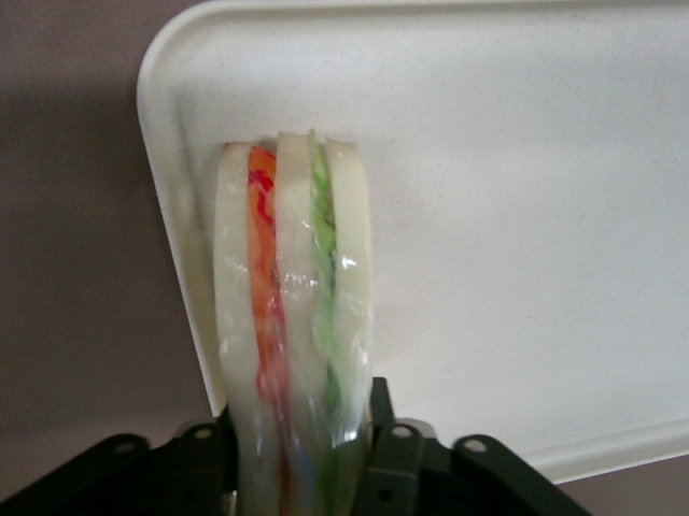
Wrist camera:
From the sandwich at column 292, row 301 to the tray at column 517, row 215 it is 12.3 cm.
Seen from the camera, point column 126, row 199 lies at a depth of 15.5 cm.
The vector from point column 256, row 382 to point column 179, row 340 has a length of 8.6 cm.
Point column 596, row 38 and point column 468, row 127 are 5.9 cm apart.
From the viewpoint of this photo, the sandwich at column 292, row 301 is 11.2 cm away.
Straight-line distance, point column 396, row 109 to point column 126, row 199: 10.7 cm.
